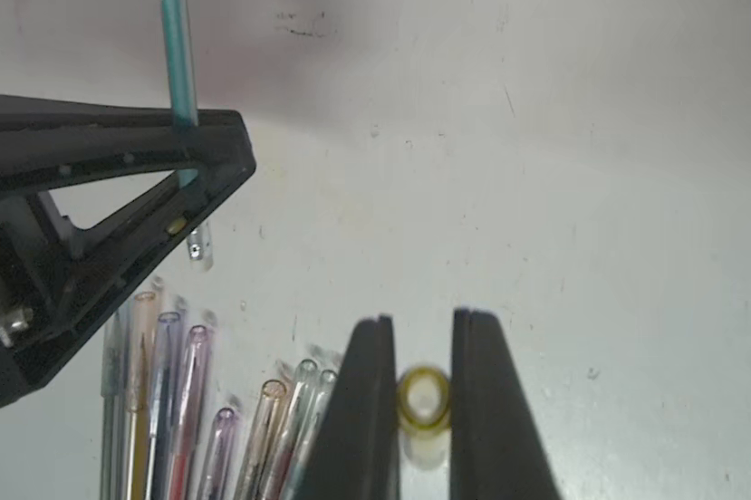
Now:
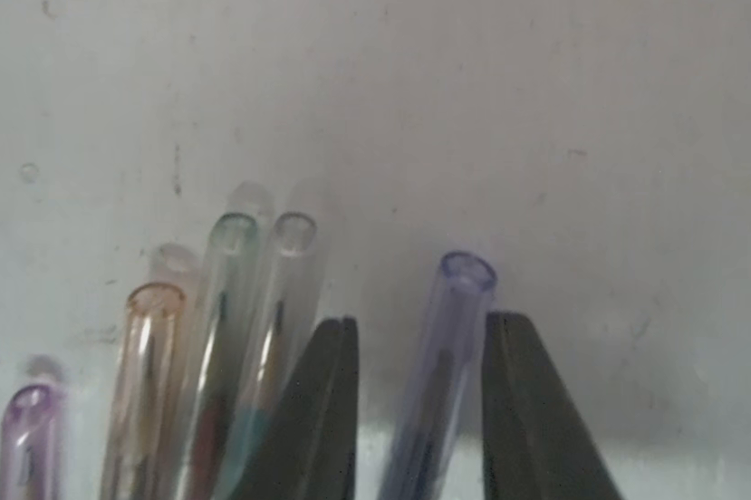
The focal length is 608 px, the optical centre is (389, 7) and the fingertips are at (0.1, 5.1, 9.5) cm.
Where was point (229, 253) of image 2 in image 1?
[303, 379]
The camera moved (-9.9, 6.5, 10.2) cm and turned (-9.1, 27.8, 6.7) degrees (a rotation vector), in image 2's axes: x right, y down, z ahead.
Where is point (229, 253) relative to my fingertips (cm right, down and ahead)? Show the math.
Same point in image 1: (303, 379)
Lens distortion: small
With the camera's turn undone = (303, 379) rotated by (9.1, -27.8, -6.7) degrees = (24, 336)
Disparity in x = 24 − 229 = -205 px
Pixels from centre = 24 − 389 = -365 px
Depth = (focal length × move right − pixels from centre × move ahead) / disparity = (608 × (-9.9) − (-365) × 10.2) / (-205) = (-6019.2 − (-3723)) / (-205) = -2296.2 / (-205) = 11.2 cm
Right of the camera ≈ -3.0 cm
Down from the camera ≈ 4.2 cm
Offset = (right, down, depth) − fingertips = (-3.0, 4.2, 11.2) − (0.1, 5.1, 9.5) = (-3.1, -0.9, 1.7) cm
Would the fingertips close on that exact spot? no
